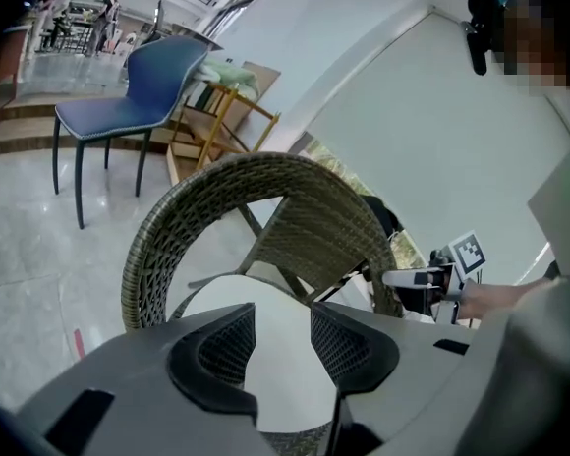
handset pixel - not visible
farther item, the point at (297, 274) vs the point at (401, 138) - the point at (401, 138)
